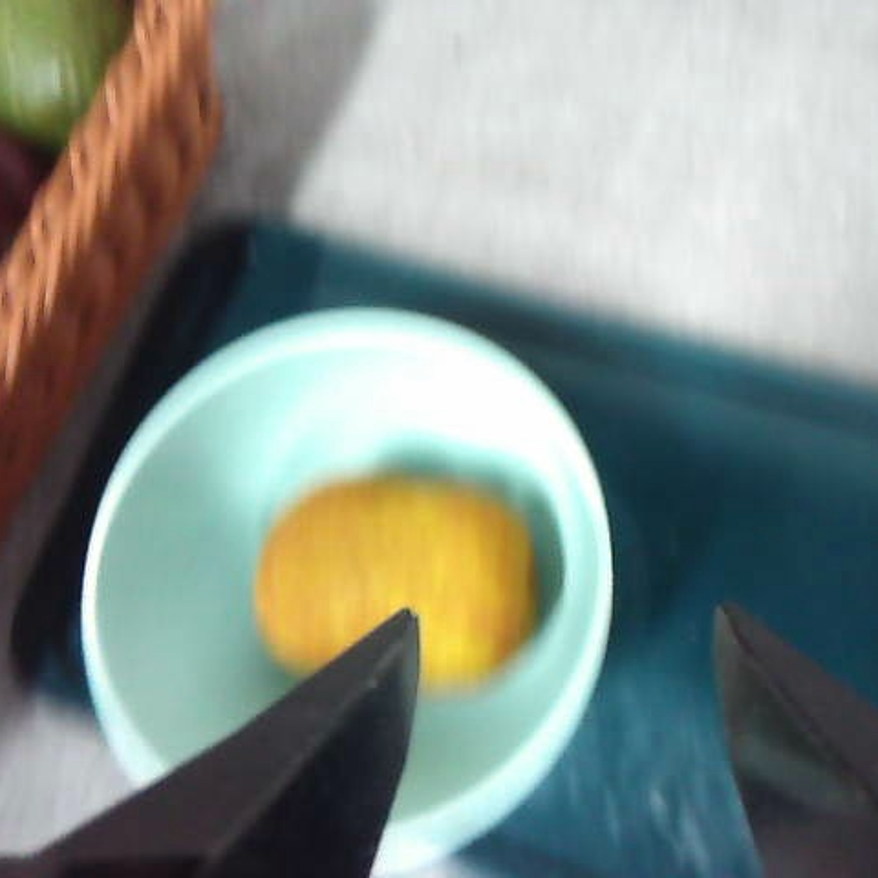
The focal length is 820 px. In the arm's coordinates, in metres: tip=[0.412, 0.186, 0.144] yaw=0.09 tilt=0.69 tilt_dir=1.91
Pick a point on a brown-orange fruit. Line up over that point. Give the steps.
Brown-orange fruit: at (392, 577)
Going straight down, the gripper lands at: (642, 658)
Error right in the picture ~ -0.053 m
Error up in the picture ~ 0.016 m
Picture right, in the arm's axes = (cos(yaw), sin(yaw)) = (cos(0.09), sin(0.09)) = (0.996, 0.090)
Picture up, in the arm's axes = (-sin(yaw), cos(yaw)) = (-0.090, 0.996)
Move = error right * picture right + error up * picture up = -0.053 * (0.996, 0.090) + 0.016 * (-0.090, 0.996) = (-0.054, 0.011) m
Target = tip + move = (0.412, 0.186) + (-0.054, 0.011) = (0.358, 0.197) m
Distance to move = sqrt((-0.054)**2 + 0.011**2) = 0.055 m
Lined up before the move (within 0.02 m)? 0.055 >= 0.02, so no
